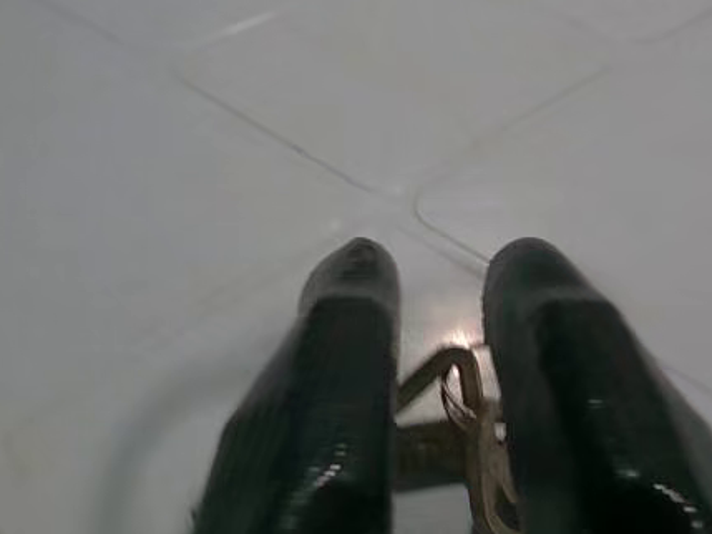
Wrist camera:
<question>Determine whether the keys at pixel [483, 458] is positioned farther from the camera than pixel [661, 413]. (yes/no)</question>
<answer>Yes.</answer>
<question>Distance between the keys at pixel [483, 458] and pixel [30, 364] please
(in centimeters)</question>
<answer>I'd say 9.5 cm.</answer>
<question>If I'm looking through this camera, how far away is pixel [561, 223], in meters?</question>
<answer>It's roughly 0.158 m from the lens.</answer>
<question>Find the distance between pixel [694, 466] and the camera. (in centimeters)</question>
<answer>Maybe 6.1 cm.</answer>
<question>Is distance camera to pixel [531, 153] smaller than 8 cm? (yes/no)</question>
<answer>No.</answer>
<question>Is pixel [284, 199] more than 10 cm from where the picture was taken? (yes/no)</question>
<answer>Yes.</answer>
